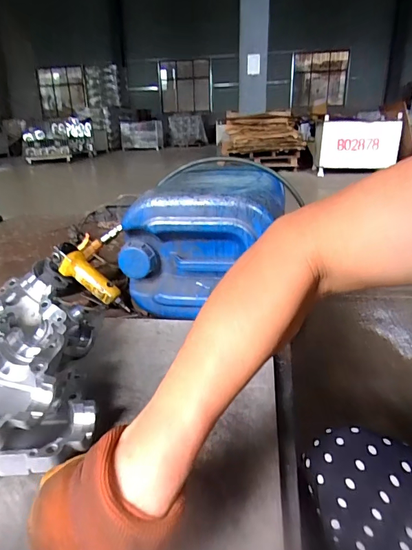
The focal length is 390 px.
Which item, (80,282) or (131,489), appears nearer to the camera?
(131,489)

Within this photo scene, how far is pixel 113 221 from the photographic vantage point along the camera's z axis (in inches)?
52.43

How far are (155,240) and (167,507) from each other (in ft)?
1.726

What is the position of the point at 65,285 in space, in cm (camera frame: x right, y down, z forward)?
(-29.3, 2.1, 80.3)

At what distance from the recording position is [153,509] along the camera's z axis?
0.226 meters

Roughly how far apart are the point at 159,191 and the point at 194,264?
140 mm

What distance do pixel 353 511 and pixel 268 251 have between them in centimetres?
27.1

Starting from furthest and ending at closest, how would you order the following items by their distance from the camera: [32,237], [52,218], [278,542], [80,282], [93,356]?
[52,218]
[32,237]
[80,282]
[93,356]
[278,542]

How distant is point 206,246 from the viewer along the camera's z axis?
69.9 cm

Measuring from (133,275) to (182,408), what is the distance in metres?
0.486

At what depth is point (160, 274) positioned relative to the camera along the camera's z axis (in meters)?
0.722

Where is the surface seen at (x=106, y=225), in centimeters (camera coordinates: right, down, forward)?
(-34.7, -17.3, 135.0)

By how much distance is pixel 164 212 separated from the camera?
0.652 metres

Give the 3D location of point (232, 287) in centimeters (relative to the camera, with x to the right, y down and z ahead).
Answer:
(1.8, 0.9, 27.6)

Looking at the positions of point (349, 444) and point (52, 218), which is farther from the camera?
point (52, 218)

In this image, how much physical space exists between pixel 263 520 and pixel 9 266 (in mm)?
897

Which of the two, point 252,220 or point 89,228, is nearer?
point 252,220

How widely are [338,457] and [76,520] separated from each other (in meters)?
0.265

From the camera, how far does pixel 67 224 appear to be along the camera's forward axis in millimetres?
1442

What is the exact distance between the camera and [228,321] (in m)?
0.263

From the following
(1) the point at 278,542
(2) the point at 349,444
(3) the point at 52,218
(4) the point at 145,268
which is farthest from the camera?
(3) the point at 52,218

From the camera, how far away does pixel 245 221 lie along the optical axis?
2.078 ft

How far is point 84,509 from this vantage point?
0.237m
